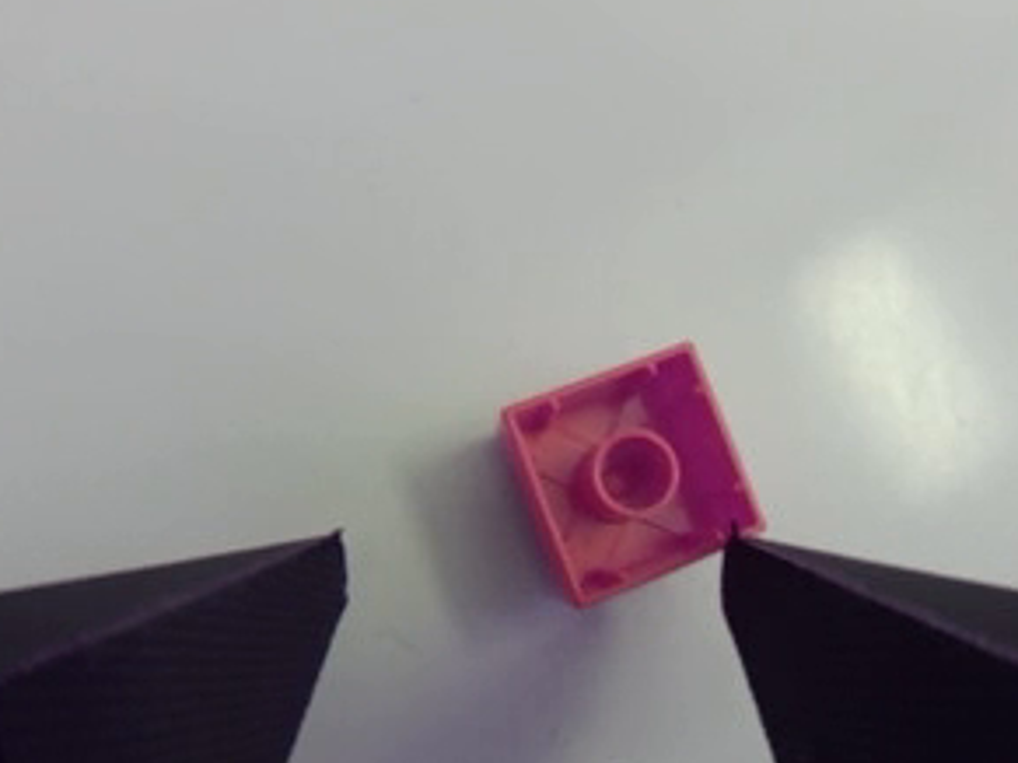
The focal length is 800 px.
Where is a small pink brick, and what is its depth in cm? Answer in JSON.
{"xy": [620, 453], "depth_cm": 12.1}
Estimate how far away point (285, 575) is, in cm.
9.3
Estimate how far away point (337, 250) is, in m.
0.143
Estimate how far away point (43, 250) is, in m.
0.138
